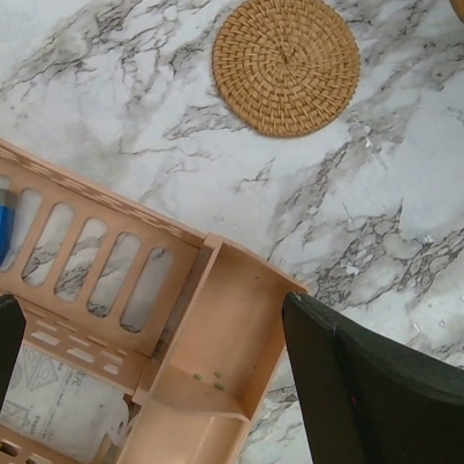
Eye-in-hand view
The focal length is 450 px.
Question: In the real world, how wide is the woven coaster seen at x=286, y=52? (Unit: m)
Answer: 0.099 metres.

Question: The peach organizer seen at x=194, y=373 to the woven coaster seen at x=286, y=52, how far? (Unit: m)
Answer: 0.222 metres.

Question: Estimate the distance between the camera and the peach organizer seen at x=194, y=373. (Unit: m)
Answer: 0.295 metres.

